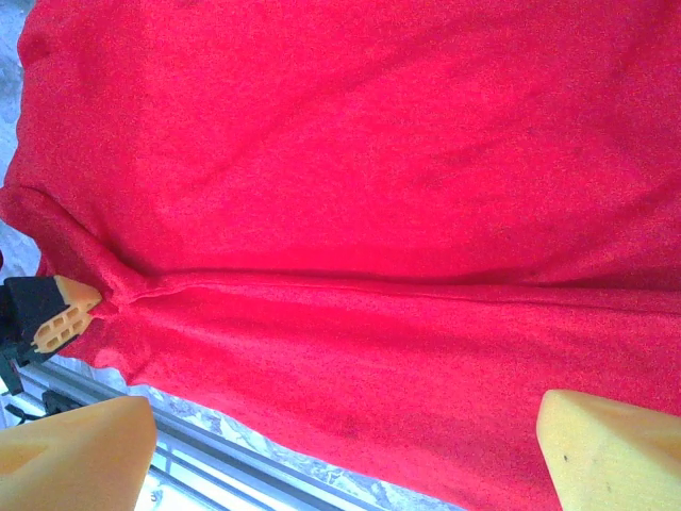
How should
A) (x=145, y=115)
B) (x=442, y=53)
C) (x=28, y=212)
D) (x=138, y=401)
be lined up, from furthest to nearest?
(x=28, y=212) → (x=145, y=115) → (x=442, y=53) → (x=138, y=401)

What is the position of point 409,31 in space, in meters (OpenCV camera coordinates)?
(0.031, -0.105, 0.193)

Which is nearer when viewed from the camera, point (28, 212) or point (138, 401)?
point (138, 401)

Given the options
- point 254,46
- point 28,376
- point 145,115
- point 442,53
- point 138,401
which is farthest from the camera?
point 28,376

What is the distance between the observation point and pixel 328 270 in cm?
25.0

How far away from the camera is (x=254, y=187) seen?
26.7cm

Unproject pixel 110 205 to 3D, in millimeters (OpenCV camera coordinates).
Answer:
(-201, -43, 358)

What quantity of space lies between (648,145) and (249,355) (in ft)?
0.858

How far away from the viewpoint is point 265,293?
0.910ft

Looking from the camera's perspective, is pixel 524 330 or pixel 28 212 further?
pixel 28 212

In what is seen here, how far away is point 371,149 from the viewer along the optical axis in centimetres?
21.6

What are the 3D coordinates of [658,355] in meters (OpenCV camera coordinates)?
(0.129, 0.040, 0.168)

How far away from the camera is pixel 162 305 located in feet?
1.115

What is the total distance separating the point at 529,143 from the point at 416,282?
0.087 metres

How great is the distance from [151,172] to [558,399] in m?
0.319

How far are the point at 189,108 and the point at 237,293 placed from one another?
0.132 m

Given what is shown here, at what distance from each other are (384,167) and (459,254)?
0.059 meters

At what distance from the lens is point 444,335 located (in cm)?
21.7

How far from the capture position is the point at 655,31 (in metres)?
0.147

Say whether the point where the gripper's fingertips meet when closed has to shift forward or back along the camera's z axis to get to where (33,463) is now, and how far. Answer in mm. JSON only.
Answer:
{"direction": "back", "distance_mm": 29}

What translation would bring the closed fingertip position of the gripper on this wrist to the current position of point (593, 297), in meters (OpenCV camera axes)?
(0.105, -0.018, 0.081)

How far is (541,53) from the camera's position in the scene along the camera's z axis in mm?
166

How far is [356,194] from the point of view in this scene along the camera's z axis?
0.228 metres

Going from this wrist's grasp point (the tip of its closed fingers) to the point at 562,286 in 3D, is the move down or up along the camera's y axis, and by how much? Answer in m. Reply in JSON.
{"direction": "up", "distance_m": 0.022}

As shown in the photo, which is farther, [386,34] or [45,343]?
[45,343]

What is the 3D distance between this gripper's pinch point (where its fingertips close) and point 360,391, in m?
0.170

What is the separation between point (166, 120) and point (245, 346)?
0.173 m
